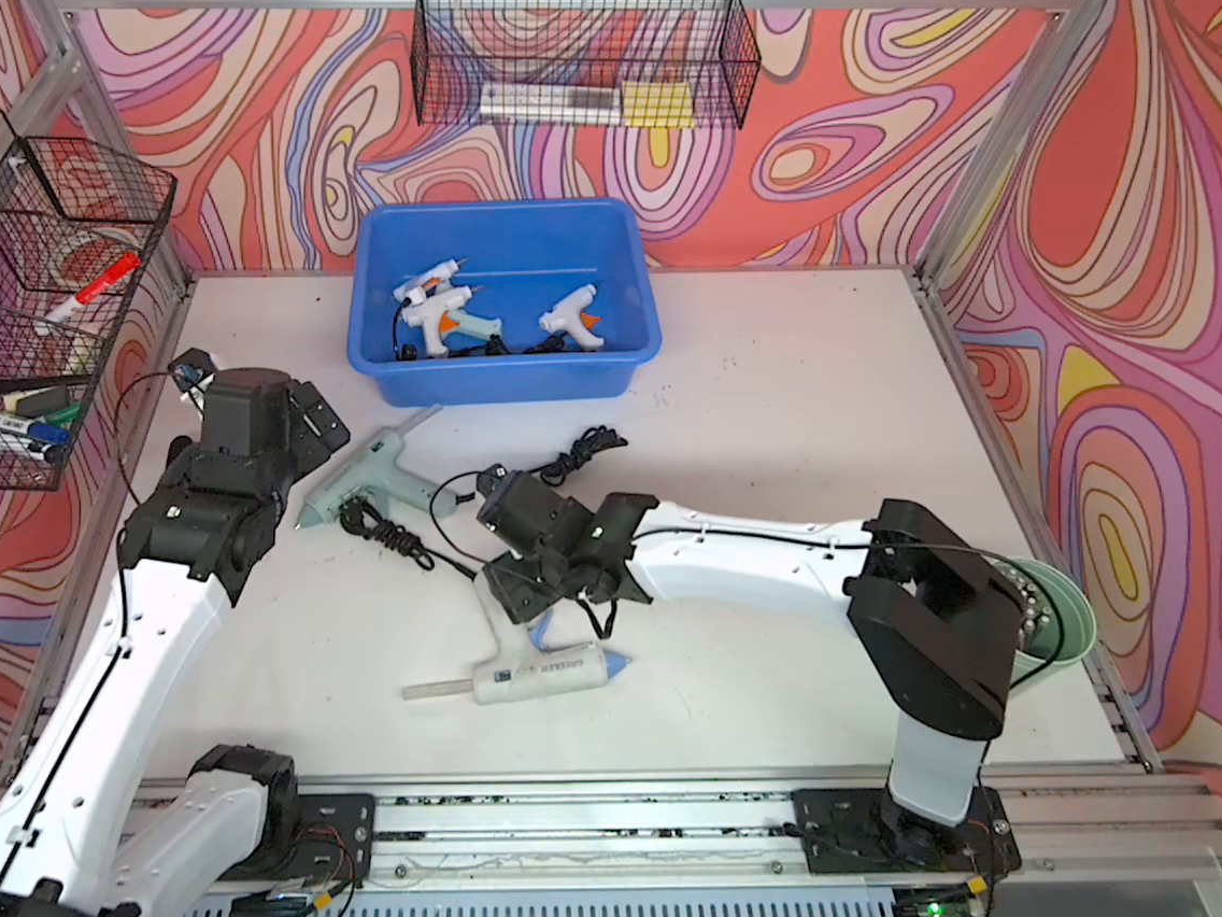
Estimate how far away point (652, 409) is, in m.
1.069
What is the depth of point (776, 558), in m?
0.529
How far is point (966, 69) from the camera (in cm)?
101.1
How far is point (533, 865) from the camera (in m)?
0.738
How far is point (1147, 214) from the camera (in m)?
0.837
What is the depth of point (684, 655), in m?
0.861
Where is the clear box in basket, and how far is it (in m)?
(499, 104), 0.838 m
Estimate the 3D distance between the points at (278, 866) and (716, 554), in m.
0.505
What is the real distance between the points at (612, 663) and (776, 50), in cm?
76.1
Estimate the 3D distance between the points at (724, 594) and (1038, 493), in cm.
70.7
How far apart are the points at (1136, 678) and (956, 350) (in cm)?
48.8
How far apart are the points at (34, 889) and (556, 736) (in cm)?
53.1
